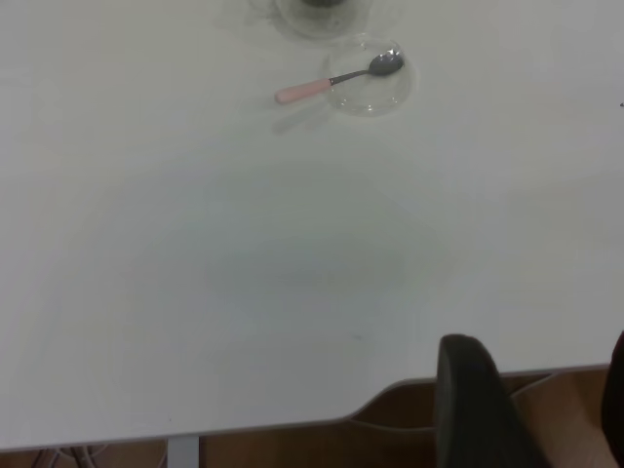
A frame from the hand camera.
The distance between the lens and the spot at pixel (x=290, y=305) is 48.8 cm.
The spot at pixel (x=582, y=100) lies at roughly 57.0 cm from the camera.
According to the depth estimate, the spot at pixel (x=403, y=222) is 51.9 cm from the camera.
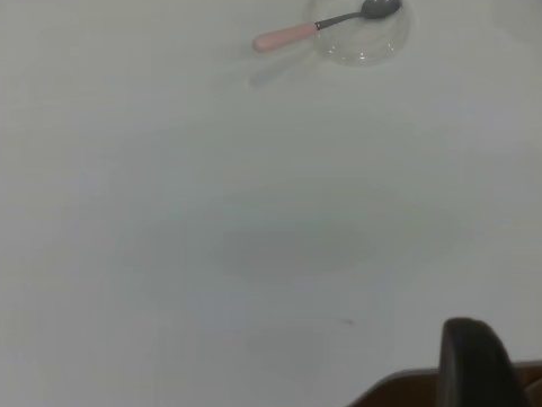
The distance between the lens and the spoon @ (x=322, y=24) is 57.9 cm.
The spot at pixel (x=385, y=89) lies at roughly 55.2 cm from the camera.
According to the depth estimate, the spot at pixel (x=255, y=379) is 46.2 cm from the camera.
